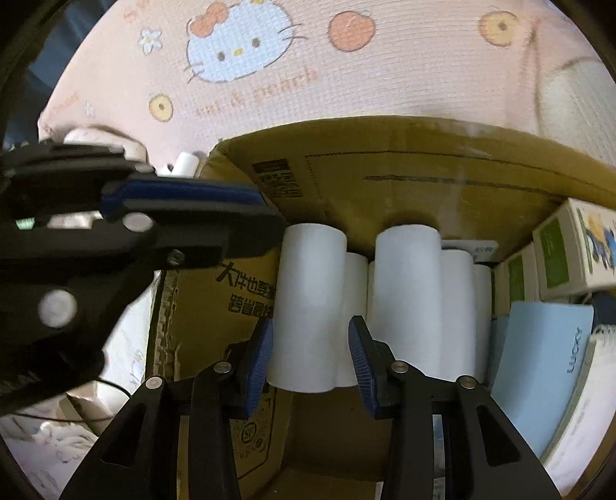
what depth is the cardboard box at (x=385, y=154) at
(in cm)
That's 10.3 centimeters.

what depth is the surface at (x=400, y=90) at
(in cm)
That's 26.9 centimeters.

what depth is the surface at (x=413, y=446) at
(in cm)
That's 4.2 centimeters.

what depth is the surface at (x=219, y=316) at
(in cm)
That's 11.7 centimeters.

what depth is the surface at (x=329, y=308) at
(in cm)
That's 14.2 centimeters.

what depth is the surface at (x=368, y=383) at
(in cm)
That's 7.6 centimeters.

